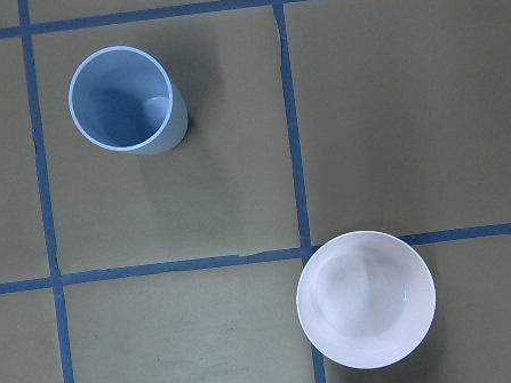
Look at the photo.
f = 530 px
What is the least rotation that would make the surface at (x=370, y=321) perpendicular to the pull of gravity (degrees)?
Around 2 deg
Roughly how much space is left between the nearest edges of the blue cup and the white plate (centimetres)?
Around 16 cm
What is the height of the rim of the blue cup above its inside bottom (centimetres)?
Around 10 cm
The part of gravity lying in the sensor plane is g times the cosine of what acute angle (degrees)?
Around 84 deg
